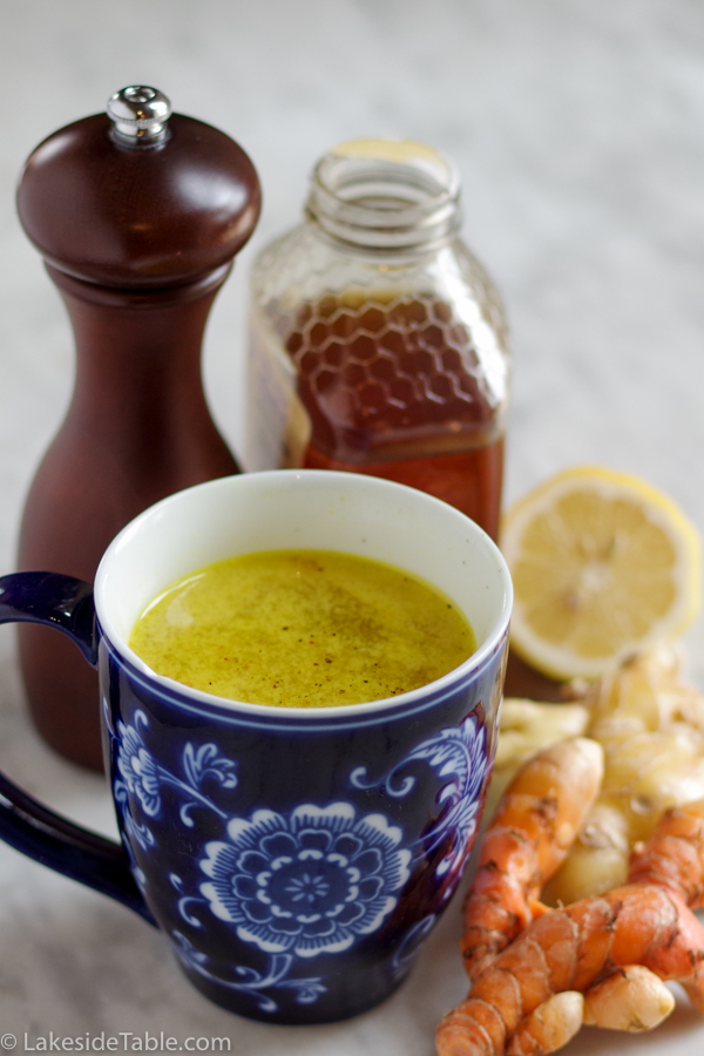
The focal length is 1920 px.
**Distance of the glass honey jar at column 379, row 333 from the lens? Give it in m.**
0.536 m

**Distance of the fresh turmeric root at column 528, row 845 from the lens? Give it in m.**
0.496 m

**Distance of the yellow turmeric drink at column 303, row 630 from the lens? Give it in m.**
0.458 m

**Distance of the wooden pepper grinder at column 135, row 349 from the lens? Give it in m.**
0.480 m

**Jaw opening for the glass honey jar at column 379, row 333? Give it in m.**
0.072 m

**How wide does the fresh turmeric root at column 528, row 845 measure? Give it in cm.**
2.1 cm

